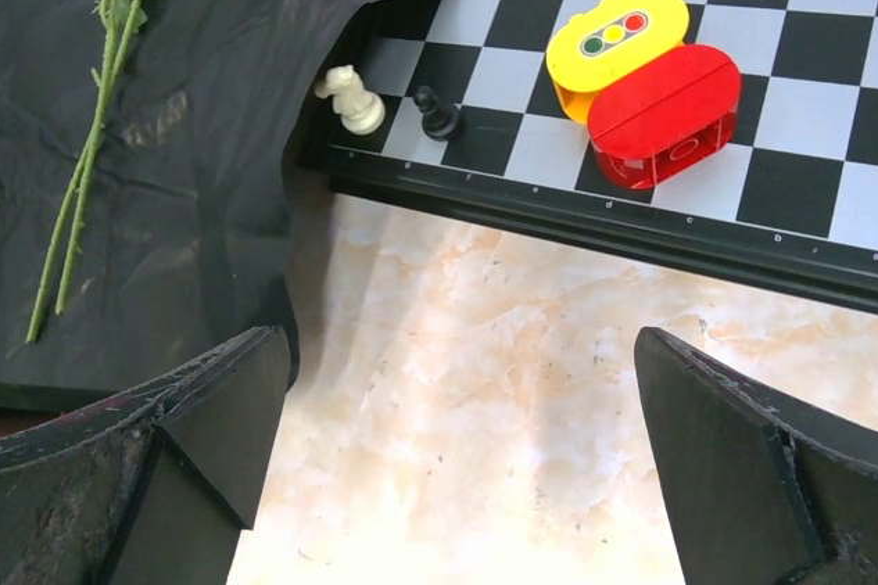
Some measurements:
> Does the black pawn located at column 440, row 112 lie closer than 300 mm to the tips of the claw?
Yes
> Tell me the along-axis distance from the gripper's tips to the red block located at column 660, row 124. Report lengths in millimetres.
117 mm
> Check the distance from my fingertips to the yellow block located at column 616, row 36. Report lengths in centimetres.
17.4 cm
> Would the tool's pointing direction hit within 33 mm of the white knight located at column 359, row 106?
No
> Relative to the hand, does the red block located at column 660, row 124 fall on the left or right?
Right
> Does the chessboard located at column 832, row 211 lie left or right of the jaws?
Right
